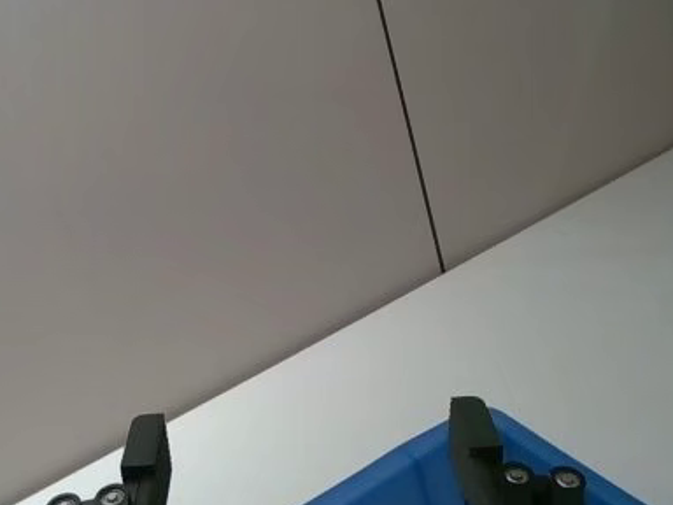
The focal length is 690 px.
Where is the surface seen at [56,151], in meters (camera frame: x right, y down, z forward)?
(-0.196, -0.070, 0.465)

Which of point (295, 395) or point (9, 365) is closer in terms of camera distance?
point (9, 365)

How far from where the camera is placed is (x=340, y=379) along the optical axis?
54.9 cm

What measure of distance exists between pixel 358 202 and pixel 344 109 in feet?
0.270

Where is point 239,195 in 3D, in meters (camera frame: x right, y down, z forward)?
(-0.078, -0.046, 0.547)

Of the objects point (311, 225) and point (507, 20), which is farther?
point (507, 20)

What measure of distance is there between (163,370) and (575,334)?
0.315 metres

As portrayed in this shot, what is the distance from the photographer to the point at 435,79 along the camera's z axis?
622mm

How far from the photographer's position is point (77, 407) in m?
0.514

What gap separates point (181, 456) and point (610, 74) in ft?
1.851

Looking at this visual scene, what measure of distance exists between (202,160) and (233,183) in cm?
3.3

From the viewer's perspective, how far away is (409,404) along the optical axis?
505mm

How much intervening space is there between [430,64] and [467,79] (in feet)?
0.147

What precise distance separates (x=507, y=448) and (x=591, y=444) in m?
0.106

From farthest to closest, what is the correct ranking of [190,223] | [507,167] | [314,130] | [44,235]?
[507,167]
[314,130]
[190,223]
[44,235]

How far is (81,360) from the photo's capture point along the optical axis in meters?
0.507

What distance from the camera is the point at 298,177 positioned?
572 mm

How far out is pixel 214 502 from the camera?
1.498 ft

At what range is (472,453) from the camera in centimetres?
17.1

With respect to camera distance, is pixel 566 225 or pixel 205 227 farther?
pixel 566 225

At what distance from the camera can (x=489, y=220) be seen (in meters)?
0.694

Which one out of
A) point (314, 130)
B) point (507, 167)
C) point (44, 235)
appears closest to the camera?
point (44, 235)

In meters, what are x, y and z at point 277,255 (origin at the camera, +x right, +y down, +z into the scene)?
(-0.050, 0.002, 0.578)
